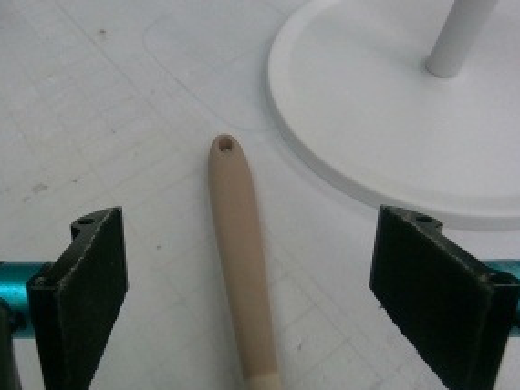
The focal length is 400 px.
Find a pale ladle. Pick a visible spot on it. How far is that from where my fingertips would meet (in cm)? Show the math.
Where the fingertips would meet: at (239, 240), depth ≈ 11.2 cm
Pale ladle: at (241, 265), depth ≈ 17.4 cm
Ahead = object depth - fingertip depth = 17.4 - 11.2 = 6.2 cm
Right of the fingertips ≈ 0.6 cm
Down from the fingertips ≈ 1.4 cm
Total distance = √(ahead² + right² + down²) = √(6.2² + 0.6² + 1.4²) = 6.4 cm
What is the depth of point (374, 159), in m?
0.204
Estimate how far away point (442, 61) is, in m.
0.224
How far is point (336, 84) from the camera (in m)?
0.235
